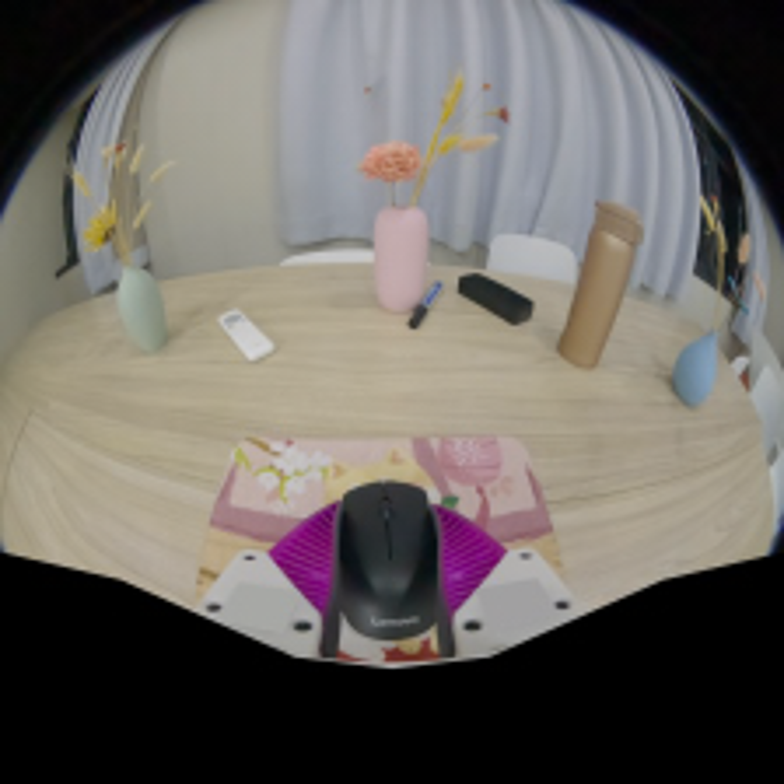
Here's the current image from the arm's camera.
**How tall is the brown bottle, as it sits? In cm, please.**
~20.6 cm

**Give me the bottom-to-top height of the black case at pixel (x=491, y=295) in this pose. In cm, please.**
~3.2 cm

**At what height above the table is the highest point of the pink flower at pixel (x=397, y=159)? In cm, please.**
~23.1 cm

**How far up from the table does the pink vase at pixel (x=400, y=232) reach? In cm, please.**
~14.3 cm

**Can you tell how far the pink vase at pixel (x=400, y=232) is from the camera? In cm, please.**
~33.5 cm

